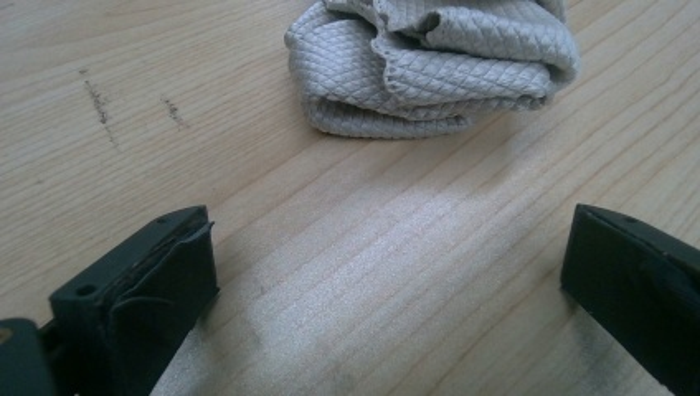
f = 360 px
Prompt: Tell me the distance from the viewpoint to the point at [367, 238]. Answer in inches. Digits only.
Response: 4.1

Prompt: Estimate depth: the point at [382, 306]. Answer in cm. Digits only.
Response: 9.5

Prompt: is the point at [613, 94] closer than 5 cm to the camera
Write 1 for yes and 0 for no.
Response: 0

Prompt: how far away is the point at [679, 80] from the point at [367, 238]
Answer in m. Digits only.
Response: 0.128

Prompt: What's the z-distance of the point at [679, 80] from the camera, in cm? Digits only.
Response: 12.8

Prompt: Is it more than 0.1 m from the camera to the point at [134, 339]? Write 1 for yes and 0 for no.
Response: 0

